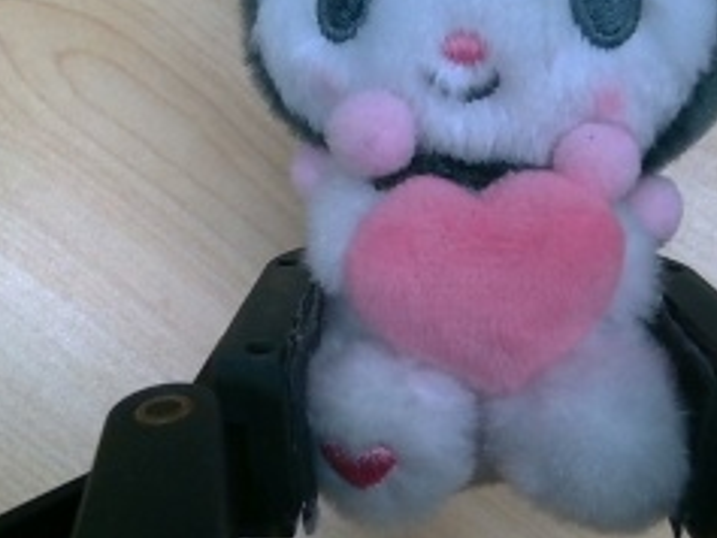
estimated depth of the surface at (98, 107) - 17 centimetres
estimated depth of the surface at (449, 421) - 6 centimetres
estimated depth of the surface at (682, 74) - 6 centimetres
estimated depth of the surface at (297, 479) - 7 centimetres
estimated depth of the surface at (334, 397) - 6 centimetres
estimated depth of the surface at (310, 40) - 7 centimetres
viewer distance to the surface at (524, 343) - 6 centimetres
the surface at (98, 107) distance from the surface at (449, 421) - 14 centimetres
